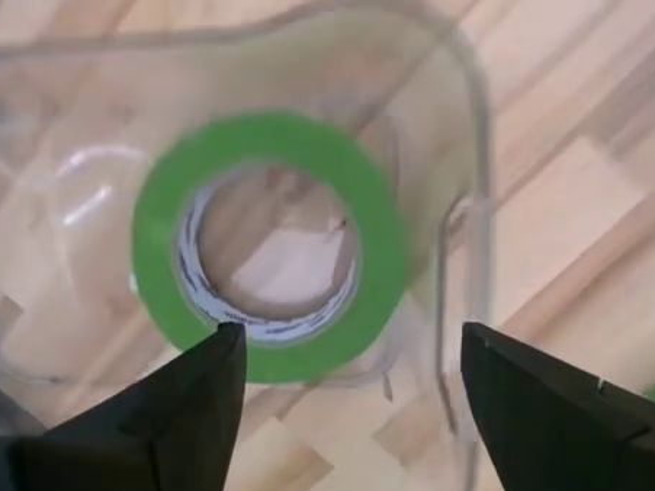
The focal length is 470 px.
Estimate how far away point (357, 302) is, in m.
0.204
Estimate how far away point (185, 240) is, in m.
0.209
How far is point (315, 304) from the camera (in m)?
0.231
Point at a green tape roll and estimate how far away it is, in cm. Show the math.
Position in the image: (257, 137)
Edges: (132, 256), (405, 240)
Apparent span = √((405 − 132)² + (256 − 240)²) = 273 px
Real span ≈ 11.8 cm
Distance from the camera = focal length × real span / apparent span = 470 × 11.8 / 273 = 20.3 cm
